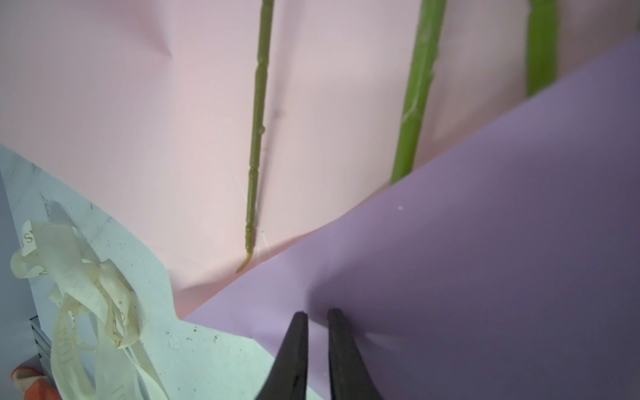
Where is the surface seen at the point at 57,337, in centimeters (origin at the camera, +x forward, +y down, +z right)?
(22.0, 13.2, -25.3)

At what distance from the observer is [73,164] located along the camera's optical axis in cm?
19.8

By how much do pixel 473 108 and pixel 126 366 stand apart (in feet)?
1.07

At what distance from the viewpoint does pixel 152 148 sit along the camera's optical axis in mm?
135

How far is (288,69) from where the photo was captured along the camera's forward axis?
0.09 metres

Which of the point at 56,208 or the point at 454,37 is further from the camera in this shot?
the point at 56,208

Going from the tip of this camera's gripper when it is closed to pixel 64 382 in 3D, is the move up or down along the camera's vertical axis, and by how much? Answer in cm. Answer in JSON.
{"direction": "down", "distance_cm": 11.9}

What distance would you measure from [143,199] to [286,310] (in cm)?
12.2

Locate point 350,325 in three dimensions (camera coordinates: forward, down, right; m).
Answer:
(0.091, 0.050, 0.014)

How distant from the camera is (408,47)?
6.7cm

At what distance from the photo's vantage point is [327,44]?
7.7 centimetres

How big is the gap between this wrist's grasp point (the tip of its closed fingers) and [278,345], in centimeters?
3.6

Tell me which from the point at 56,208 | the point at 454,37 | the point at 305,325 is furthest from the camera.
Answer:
the point at 56,208

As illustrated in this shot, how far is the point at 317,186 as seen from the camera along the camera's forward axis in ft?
0.29

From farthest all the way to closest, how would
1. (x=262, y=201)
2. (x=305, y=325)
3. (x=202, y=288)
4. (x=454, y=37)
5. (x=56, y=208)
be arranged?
(x=56, y=208), (x=202, y=288), (x=262, y=201), (x=305, y=325), (x=454, y=37)

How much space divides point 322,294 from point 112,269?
8.08 inches

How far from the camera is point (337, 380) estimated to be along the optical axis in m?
0.06

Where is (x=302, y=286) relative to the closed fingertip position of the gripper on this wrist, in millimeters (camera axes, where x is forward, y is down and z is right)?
(6, -12, -5)

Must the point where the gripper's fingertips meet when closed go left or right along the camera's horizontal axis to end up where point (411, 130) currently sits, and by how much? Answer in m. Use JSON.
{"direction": "right", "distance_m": 0.031}

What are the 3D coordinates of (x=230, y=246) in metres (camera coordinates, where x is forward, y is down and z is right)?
(0.120, 0.026, -0.045)

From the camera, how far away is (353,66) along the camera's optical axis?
0.246 ft

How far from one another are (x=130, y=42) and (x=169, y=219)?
0.10 meters

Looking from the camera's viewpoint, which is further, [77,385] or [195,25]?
[77,385]

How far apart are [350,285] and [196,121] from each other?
104mm

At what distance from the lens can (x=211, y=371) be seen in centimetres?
15.1

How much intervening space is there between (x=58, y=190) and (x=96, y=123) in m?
0.13

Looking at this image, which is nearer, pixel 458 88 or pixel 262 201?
pixel 458 88
